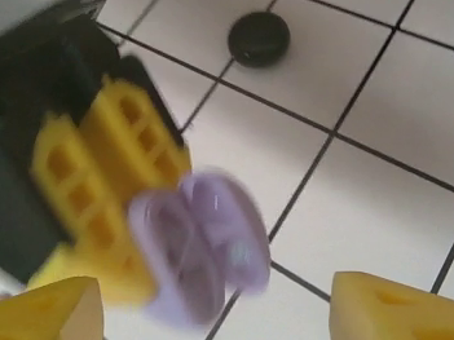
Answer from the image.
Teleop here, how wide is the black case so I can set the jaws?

4.8 cm

